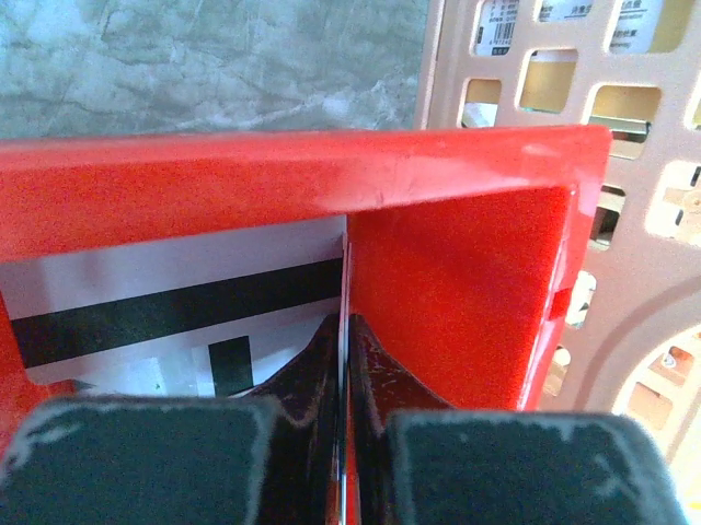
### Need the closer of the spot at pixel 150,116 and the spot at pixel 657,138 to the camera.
spot at pixel 657,138

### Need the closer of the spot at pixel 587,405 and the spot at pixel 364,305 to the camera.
spot at pixel 587,405

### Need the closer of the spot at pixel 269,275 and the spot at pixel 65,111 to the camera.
spot at pixel 65,111

